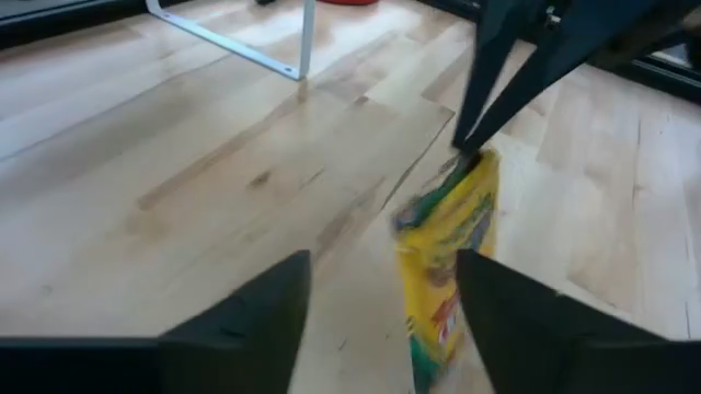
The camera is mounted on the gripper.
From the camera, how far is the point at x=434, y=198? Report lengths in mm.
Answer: I'd estimate 129 mm.
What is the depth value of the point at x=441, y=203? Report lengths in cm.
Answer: Estimated at 12.9 cm.
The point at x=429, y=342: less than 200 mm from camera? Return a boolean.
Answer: true
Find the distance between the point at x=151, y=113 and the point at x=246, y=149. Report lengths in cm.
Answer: approx 8.8 cm
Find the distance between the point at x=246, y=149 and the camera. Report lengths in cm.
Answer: 27.5 cm or so.
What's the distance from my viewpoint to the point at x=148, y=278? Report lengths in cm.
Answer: Around 19.2 cm.
